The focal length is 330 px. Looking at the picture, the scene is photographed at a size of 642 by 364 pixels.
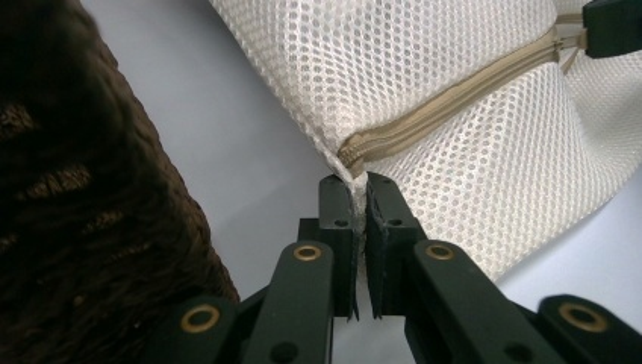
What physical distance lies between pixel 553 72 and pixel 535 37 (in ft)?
0.060

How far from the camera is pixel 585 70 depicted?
0.606 ft

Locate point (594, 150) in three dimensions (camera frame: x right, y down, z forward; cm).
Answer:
(13.7, -1.6, 16.4)

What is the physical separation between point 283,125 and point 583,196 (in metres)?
0.141

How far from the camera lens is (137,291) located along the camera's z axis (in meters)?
0.065

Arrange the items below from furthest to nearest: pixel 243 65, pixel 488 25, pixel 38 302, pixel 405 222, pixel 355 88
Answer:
pixel 243 65 > pixel 488 25 > pixel 355 88 > pixel 405 222 > pixel 38 302

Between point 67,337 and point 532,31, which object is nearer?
point 67,337

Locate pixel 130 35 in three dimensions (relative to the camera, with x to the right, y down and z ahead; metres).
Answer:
(-0.115, -0.088, 0.197)

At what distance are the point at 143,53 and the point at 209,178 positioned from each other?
3.86 inches

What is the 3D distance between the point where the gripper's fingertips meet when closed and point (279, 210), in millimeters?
40

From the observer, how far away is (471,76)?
127mm

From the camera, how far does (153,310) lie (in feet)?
0.246

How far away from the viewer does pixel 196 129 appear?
161mm

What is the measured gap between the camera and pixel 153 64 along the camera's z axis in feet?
0.601

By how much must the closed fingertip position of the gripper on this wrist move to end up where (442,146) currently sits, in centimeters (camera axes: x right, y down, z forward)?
(3.5, -2.1, 0.8)

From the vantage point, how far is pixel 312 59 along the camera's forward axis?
9.8 centimetres

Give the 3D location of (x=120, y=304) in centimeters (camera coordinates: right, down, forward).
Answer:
(-4.0, 2.4, 6.5)

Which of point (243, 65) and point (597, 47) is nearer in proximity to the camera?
point (597, 47)

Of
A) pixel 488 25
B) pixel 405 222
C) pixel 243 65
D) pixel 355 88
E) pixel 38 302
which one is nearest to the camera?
pixel 38 302

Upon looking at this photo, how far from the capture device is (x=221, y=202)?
14.1 centimetres

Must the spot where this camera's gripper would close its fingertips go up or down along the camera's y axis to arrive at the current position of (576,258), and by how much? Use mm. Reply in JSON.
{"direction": "down", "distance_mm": 26}

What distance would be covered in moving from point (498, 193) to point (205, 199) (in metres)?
0.118

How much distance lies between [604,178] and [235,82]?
191 millimetres

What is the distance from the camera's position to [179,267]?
0.068m

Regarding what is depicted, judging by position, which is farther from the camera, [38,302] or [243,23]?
[243,23]

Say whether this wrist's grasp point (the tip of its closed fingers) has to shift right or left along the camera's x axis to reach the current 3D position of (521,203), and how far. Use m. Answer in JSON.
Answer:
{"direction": "right", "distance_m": 0.068}

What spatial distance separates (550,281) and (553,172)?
1.81 inches
